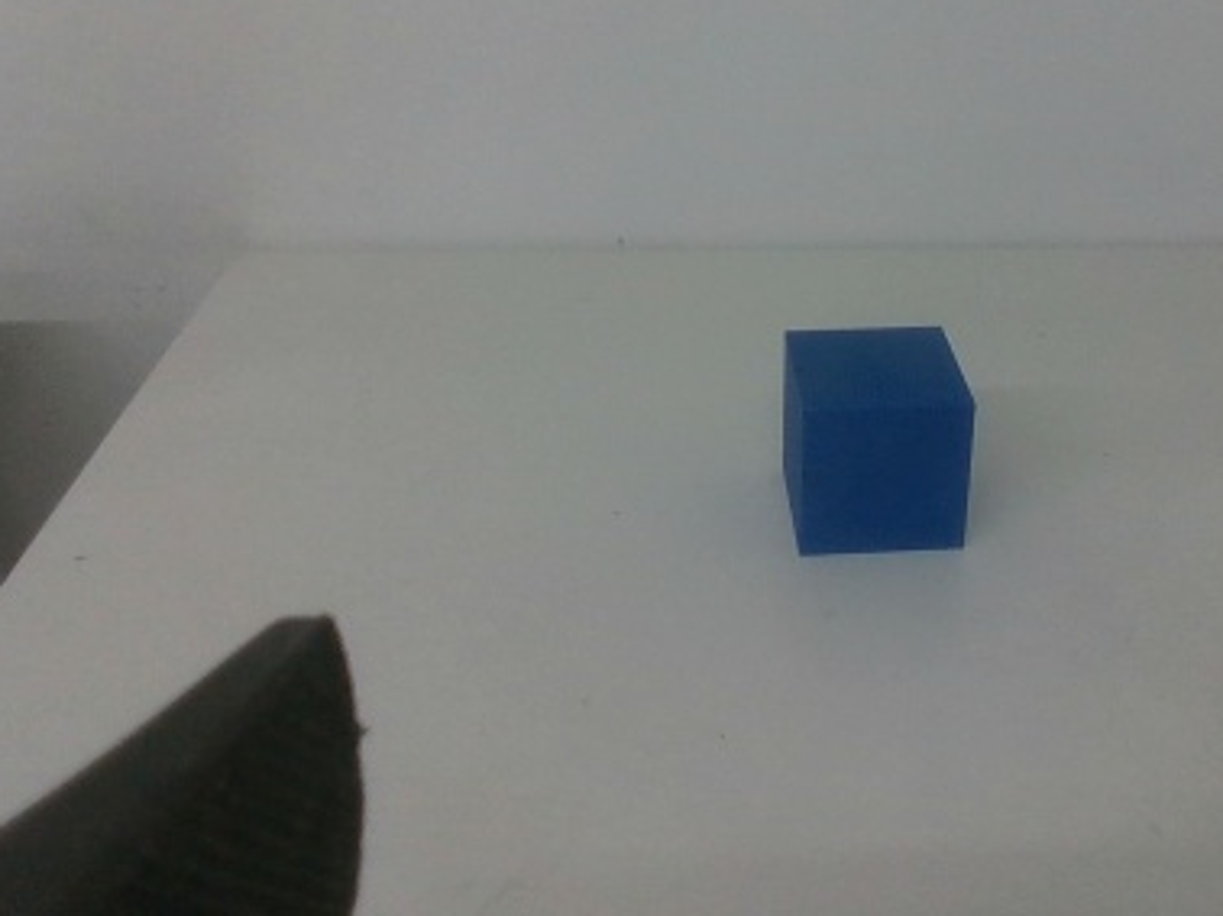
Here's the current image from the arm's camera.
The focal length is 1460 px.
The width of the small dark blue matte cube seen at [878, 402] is 54mm.
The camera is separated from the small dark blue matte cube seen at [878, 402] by 412mm.
